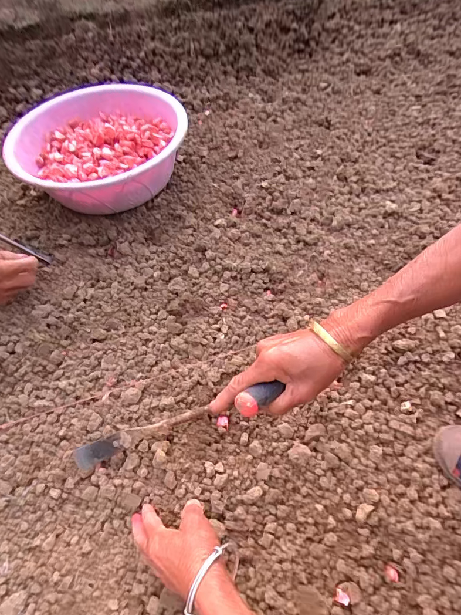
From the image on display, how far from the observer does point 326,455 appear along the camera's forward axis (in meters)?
0.475

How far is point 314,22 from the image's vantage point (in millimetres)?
1186

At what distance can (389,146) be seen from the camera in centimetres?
85.8

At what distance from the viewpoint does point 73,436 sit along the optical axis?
50.2cm

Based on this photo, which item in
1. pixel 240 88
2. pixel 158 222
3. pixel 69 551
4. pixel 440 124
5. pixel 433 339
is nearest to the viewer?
pixel 69 551

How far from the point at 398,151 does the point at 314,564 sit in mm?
868

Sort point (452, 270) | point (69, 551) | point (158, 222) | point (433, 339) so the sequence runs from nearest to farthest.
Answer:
point (452, 270) → point (69, 551) → point (433, 339) → point (158, 222)

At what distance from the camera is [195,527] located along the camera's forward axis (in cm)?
34.5

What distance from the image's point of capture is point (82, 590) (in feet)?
1.361

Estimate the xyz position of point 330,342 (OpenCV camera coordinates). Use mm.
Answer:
(96, 34, 333)

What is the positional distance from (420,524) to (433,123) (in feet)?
3.069

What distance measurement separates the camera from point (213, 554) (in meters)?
0.319

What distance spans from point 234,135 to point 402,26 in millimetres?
803

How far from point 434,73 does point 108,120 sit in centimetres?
98.1

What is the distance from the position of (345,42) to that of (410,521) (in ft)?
4.530

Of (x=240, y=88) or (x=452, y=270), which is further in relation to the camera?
(x=240, y=88)

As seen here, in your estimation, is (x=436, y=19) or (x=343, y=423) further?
(x=436, y=19)

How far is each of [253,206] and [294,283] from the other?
0.221 meters

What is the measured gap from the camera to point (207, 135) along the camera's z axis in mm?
913

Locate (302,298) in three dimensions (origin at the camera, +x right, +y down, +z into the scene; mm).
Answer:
(128, -15, 617)

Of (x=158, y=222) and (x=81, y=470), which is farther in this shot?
(x=158, y=222)

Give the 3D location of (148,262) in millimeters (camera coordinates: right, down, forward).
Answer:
(-162, -89, 679)

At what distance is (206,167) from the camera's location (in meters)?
0.839
